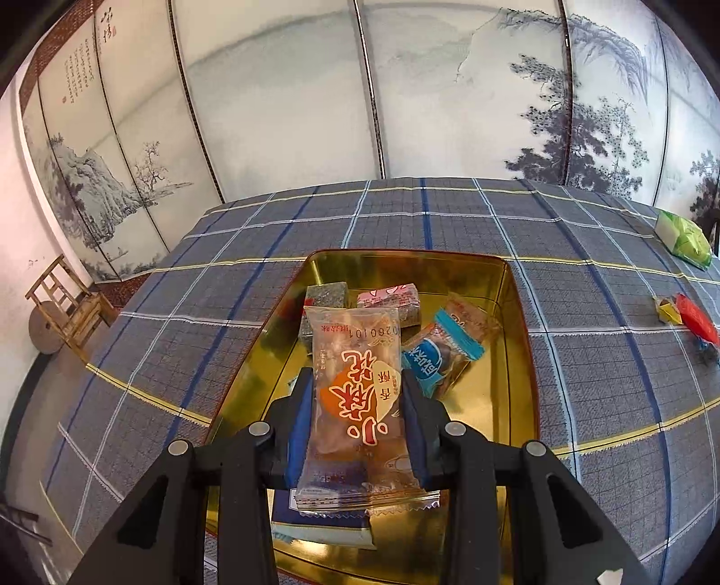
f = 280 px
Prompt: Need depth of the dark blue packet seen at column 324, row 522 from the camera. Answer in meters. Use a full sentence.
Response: The camera is separated from the dark blue packet seen at column 324, row 522 by 0.118 m.

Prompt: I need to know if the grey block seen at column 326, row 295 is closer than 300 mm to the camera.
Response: Yes

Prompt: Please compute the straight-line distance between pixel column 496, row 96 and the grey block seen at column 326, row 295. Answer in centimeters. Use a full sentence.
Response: A string stretched from pixel column 496, row 96 to the grey block seen at column 326, row 295 would measure 62.2 cm.

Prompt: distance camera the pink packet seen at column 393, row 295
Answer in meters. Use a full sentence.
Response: From the viewpoint of this photo, the pink packet seen at column 393, row 295 is 0.217 m away.

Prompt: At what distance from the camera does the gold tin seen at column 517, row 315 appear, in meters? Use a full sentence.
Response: The gold tin seen at column 517, row 315 lies at roughly 0.172 m from the camera.

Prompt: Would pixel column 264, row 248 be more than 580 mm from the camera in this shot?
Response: No

